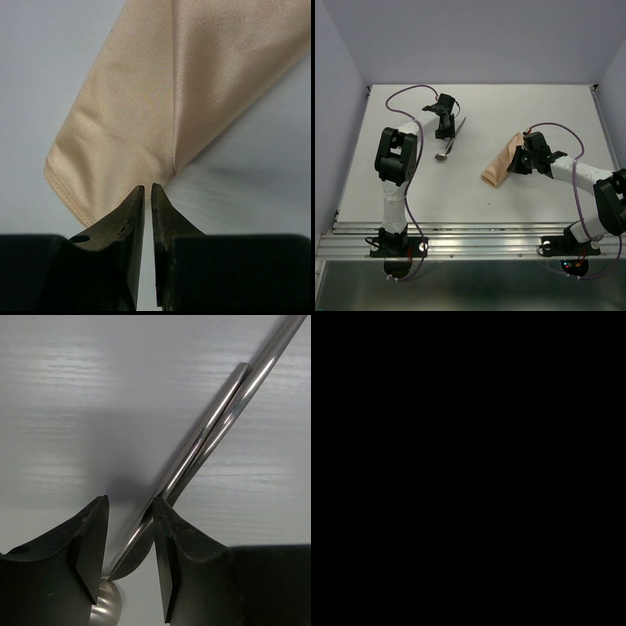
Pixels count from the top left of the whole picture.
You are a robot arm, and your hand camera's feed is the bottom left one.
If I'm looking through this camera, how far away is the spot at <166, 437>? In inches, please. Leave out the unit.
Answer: 6
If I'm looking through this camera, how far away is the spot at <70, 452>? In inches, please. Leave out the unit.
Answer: 6
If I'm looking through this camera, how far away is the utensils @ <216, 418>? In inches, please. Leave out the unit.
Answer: 6
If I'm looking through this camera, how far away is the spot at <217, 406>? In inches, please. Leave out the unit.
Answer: 5
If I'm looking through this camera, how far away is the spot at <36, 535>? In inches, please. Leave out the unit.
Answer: 6
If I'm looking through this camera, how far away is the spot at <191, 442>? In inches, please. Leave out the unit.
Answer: 6
